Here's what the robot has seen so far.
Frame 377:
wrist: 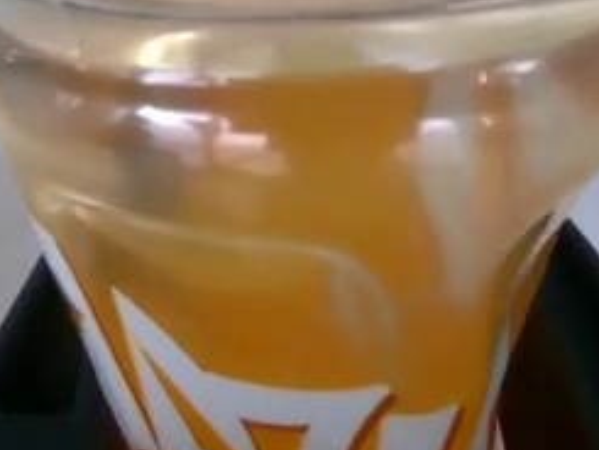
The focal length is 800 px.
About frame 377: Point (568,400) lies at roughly 8.1 cm from the camera.
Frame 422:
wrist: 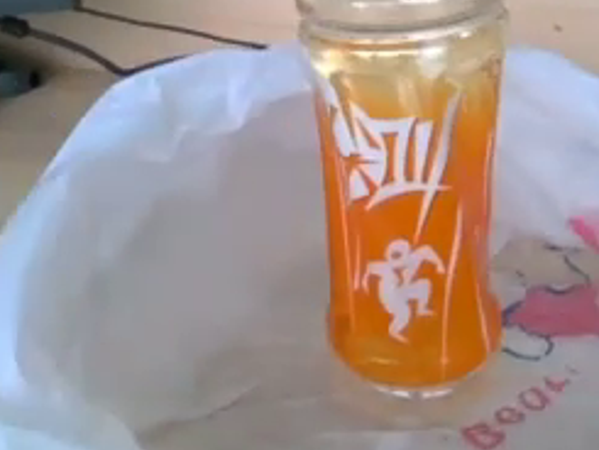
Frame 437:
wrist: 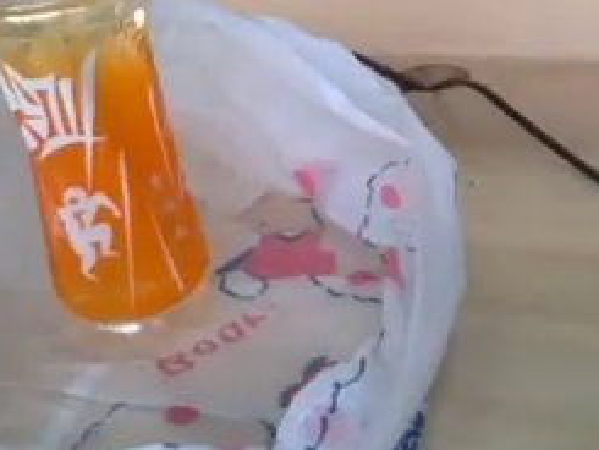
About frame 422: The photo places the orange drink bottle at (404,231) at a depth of 29.2 cm.
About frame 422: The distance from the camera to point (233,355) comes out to 36.3 cm.
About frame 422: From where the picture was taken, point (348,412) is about 33.6 cm away.
